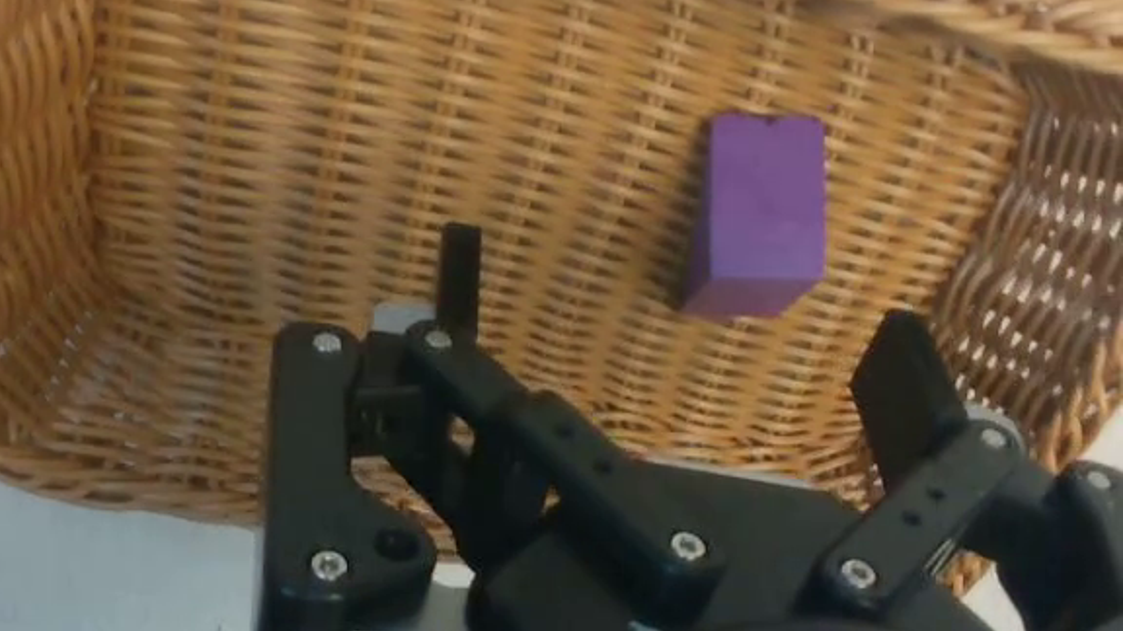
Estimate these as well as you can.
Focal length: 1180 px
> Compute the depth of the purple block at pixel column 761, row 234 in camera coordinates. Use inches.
11.8 inches
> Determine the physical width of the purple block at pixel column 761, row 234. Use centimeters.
3.1 centimeters
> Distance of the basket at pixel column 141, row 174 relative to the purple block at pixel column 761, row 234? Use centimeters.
15.9 centimeters
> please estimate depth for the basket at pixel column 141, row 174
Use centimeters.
30.5 centimeters
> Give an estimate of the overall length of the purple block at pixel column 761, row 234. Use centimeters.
5.3 centimeters
